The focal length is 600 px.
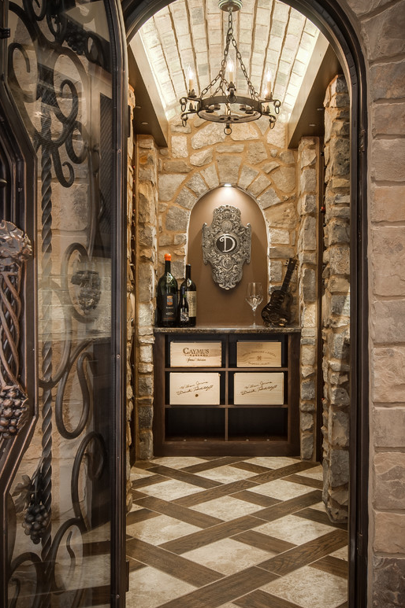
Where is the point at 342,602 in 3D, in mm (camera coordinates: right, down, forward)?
(543, 1158, 2320)

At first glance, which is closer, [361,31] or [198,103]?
[361,31]

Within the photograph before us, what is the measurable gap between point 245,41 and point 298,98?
497 mm

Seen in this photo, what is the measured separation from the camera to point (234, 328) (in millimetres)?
4394

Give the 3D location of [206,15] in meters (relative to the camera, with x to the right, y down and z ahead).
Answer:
(0.03, -1.70, 3.54)

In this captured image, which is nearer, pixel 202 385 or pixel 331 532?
pixel 331 532

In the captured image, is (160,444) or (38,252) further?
(160,444)

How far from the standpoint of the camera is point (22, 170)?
98 cm

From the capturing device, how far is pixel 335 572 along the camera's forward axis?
2564 mm

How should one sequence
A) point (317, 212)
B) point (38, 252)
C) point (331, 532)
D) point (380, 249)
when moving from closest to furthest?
point (38, 252) → point (380, 249) → point (331, 532) → point (317, 212)

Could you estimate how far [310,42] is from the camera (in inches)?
144

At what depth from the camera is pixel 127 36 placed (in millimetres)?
1809

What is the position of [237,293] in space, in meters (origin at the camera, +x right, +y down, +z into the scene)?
(0.28, -0.08, 4.83)

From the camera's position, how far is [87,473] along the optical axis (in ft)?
5.03

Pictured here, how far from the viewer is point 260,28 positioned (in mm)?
3678

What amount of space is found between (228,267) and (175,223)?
21.4 inches

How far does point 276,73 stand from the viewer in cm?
419

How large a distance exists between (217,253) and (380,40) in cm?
315

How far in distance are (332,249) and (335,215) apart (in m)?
0.18

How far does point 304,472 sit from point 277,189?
2157 mm

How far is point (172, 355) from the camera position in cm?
441

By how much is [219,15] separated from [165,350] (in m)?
2.26

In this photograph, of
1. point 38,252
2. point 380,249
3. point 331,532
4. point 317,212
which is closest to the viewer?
point 38,252
